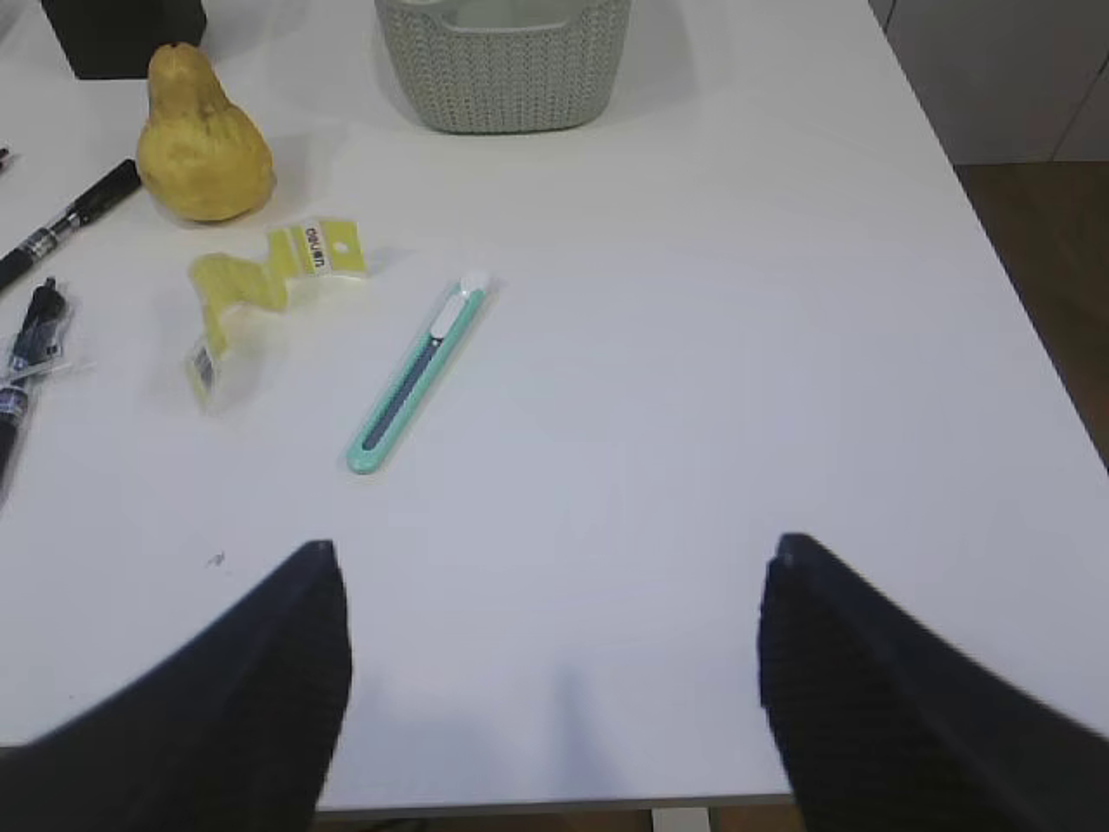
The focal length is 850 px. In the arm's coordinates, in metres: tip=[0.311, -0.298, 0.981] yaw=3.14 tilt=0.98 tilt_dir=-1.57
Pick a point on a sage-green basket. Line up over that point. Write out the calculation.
Sage-green basket: at (482, 65)
Spot straight below the gripper: (543, 772)
Error right in the picture ≈ -0.029 m
Error up in the picture ≈ 0.363 m
Picture right, in the arm's axes = (cos(yaw), sin(yaw)) = (cos(3.14), sin(3.14)) = (-1.000, 0.002)
Picture up, in the arm's axes = (-sin(yaw), cos(yaw)) = (-0.002, -1.000)
Move = error right · picture right + error up · picture up = -0.029 · (-1.000, 0.002) + 0.363 · (-0.002, -1.000) = (0.028, -0.363) m
Target = tip + move = (0.311, -0.298) + (0.028, -0.363) = (0.339, -0.661) m
Length of the move = √(0.028² + (-0.363)²) = 0.364 m
Already lined up (within 0.02 m)? 0.364 ≥ 0.02, so no
